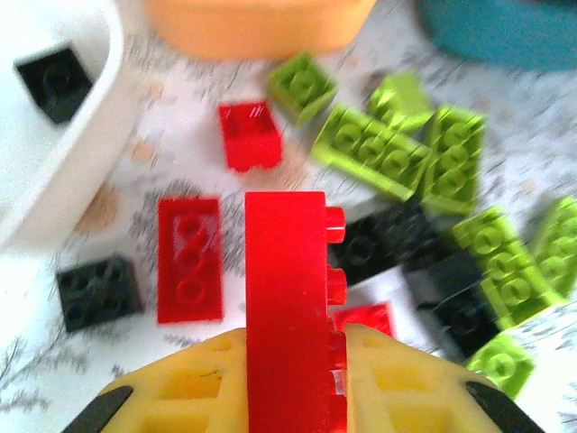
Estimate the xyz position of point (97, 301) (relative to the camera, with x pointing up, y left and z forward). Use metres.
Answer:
(-0.041, 0.094, 0.169)

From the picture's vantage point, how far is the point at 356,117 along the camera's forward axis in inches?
8.21

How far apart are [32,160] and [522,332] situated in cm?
30.6

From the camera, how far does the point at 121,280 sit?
17.3 cm

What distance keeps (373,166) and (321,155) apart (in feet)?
0.102

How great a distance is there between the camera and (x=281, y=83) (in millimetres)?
211

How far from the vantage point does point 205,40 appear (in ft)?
0.660

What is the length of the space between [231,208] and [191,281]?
2.05 inches

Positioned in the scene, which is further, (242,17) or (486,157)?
(486,157)

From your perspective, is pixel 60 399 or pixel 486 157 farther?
pixel 486 157

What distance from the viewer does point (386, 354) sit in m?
0.074

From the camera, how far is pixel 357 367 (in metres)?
0.069

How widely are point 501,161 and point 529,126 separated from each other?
0.039m

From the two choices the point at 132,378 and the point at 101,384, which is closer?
the point at 132,378

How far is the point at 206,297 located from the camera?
0.173m

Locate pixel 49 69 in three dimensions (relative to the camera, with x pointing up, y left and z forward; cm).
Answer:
(7.9, 13.1, 18.7)

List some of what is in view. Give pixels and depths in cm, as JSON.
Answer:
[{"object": "long red brick", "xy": [288, 299], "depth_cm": 7.7}]

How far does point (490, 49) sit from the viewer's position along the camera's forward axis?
9.03 inches
